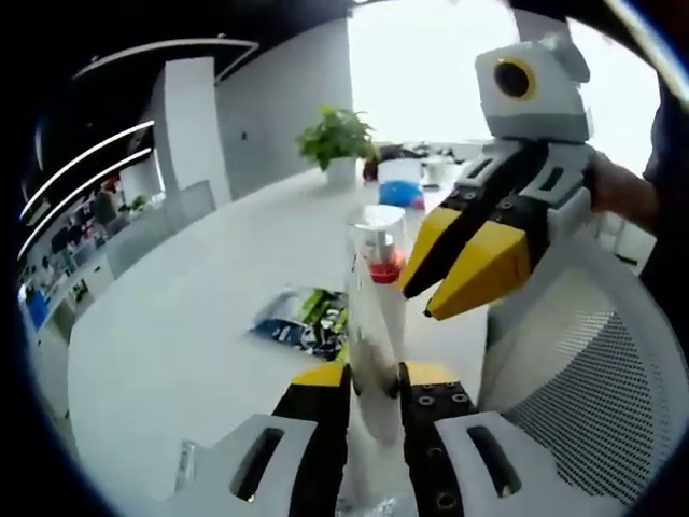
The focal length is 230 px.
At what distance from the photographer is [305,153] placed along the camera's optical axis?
0.87 m

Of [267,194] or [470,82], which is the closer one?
[267,194]

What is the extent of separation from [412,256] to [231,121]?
3.46 metres

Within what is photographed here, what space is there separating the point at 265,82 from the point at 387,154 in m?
2.35

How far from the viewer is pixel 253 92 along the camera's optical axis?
6.550ft

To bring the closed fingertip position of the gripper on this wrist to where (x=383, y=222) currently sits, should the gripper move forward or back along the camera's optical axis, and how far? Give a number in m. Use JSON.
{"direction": "forward", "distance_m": 0.032}

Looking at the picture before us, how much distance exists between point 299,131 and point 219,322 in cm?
255.5

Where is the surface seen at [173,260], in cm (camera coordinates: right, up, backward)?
(-61.1, 1.7, -52.9)

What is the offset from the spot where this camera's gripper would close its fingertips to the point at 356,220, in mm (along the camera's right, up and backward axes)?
(-5, 83, -38)

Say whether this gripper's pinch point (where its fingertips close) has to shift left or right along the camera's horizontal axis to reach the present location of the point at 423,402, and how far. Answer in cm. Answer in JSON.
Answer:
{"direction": "right", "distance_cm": 2.4}

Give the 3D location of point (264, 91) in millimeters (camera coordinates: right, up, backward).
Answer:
(-1261, 2140, -1974)

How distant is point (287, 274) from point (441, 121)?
2.11 metres

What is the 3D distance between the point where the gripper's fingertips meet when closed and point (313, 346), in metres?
0.16

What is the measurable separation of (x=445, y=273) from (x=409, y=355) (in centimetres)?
16.6

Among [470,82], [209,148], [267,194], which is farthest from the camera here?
[209,148]

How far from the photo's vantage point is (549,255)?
19.7cm

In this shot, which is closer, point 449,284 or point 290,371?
point 449,284

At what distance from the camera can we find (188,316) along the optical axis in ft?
1.05

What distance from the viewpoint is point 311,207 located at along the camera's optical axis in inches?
28.69

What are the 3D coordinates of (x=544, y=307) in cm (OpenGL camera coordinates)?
(20.1, -4.8, -19.9)

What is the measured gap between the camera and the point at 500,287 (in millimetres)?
82

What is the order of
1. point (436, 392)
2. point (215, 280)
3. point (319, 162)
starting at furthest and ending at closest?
point (319, 162) > point (215, 280) > point (436, 392)

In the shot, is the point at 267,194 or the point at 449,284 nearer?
the point at 449,284

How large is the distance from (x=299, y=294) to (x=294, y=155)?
256.6cm

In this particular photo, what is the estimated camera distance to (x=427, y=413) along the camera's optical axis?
0.07 meters

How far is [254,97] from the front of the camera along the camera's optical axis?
203.9 centimetres

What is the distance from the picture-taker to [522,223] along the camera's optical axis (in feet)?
0.24
